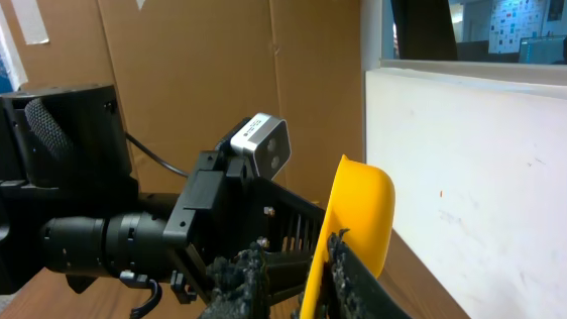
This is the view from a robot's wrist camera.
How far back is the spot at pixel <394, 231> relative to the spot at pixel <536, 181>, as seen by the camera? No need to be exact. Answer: Depth difference is 0.39 metres.
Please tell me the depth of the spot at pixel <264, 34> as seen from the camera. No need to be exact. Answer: Roughly 0.79 metres from the viewpoint.
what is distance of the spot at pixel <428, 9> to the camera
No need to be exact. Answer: Roughly 0.63 metres from the viewpoint.
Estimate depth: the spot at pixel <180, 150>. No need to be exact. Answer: About 0.85 metres.
